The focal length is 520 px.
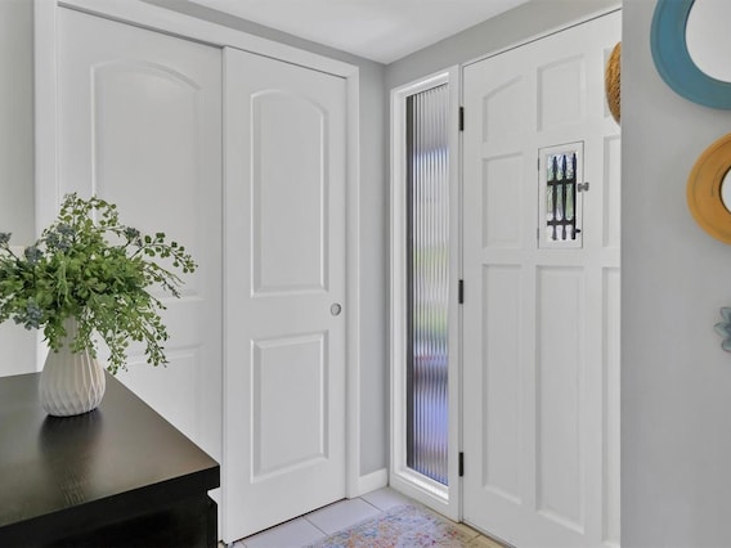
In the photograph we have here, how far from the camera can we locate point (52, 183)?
1.78 metres

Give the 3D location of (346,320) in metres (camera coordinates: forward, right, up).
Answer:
(2.60, -0.09, -0.24)

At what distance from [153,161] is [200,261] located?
1.42 feet

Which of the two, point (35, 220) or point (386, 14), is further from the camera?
point (386, 14)

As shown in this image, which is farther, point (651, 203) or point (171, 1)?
point (171, 1)

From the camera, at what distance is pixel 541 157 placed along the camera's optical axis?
202cm

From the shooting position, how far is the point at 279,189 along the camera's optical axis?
7.74 ft

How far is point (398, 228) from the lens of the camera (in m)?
2.70

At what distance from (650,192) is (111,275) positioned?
1.13 meters

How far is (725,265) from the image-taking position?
982 mm

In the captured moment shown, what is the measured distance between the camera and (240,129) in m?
2.23

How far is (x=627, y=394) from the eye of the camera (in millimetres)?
1124

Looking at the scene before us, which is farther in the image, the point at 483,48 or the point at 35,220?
the point at 483,48

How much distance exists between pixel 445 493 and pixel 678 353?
67.8 inches

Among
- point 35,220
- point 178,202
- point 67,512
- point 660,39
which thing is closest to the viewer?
point 67,512

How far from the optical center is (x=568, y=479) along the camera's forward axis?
6.46 feet

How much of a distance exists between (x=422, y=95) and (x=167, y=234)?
1.41m

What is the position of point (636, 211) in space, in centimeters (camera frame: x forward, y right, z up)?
(111, 59, 14)

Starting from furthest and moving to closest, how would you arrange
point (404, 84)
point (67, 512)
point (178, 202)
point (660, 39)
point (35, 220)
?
point (404, 84)
point (178, 202)
point (35, 220)
point (660, 39)
point (67, 512)

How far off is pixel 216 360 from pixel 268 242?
56 centimetres

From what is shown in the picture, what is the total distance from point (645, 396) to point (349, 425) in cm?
174

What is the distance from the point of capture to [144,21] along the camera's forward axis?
1.96 meters

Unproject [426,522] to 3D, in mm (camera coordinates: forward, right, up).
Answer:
(2373, 282, -1147)
